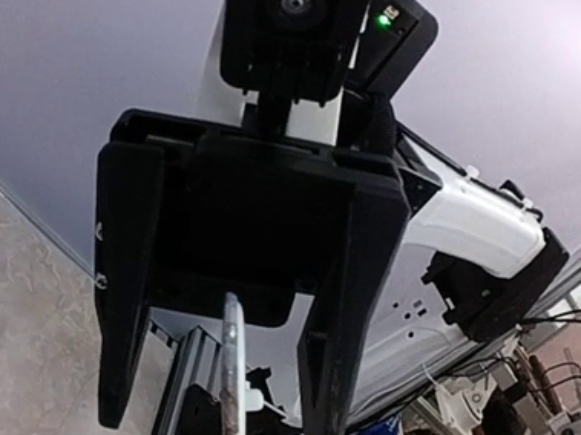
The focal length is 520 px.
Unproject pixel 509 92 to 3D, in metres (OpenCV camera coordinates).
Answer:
(0.272, -0.148, 0.613)

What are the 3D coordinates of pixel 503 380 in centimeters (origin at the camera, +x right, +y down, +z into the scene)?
(33.2, 25.2, 76.5)

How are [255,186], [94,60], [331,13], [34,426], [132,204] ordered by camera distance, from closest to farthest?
[331,13]
[132,204]
[255,186]
[34,426]
[94,60]

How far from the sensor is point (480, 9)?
572mm

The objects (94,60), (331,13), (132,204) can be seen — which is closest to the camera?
(331,13)

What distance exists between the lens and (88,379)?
533 mm

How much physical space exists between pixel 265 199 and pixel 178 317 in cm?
59.8

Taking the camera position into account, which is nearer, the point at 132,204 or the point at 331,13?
the point at 331,13

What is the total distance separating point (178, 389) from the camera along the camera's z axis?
0.639 m

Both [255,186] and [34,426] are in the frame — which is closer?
[255,186]

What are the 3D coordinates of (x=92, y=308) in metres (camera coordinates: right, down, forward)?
(-0.236, 0.113, 0.613)

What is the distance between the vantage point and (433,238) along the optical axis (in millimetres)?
351

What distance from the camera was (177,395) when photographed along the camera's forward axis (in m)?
0.629

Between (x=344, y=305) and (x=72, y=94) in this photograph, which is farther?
(x=72, y=94)

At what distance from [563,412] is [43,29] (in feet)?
3.082

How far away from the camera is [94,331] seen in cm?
58.8

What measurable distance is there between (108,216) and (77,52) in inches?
20.92

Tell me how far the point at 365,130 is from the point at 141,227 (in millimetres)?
150

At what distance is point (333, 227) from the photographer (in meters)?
0.179

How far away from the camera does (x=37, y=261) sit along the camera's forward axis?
22.86 inches

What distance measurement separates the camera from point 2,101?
0.616 m

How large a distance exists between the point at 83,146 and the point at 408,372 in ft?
1.869

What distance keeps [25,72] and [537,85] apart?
64.1 centimetres
